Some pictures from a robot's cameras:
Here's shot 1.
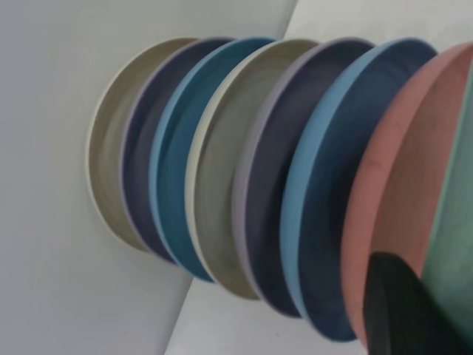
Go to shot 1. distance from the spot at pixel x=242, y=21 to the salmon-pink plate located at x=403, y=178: 23.6 cm
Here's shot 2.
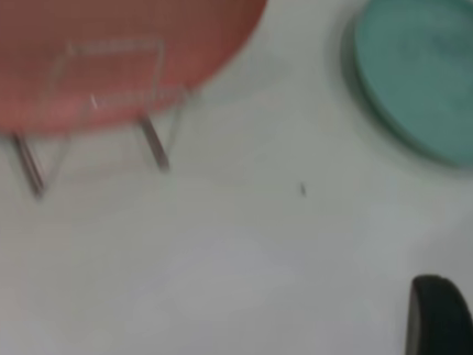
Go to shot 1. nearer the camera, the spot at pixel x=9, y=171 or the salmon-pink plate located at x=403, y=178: the salmon-pink plate located at x=403, y=178
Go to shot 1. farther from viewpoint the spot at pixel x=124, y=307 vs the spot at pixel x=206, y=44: the spot at pixel x=124, y=307
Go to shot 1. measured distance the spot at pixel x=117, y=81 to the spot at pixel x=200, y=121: 10.2 cm
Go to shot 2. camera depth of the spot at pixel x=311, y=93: 54.5 cm
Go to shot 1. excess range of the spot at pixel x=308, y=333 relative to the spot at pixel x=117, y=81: 7.0 cm
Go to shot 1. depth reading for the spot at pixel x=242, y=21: 42.6 cm
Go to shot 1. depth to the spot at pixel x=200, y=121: 28.3 cm
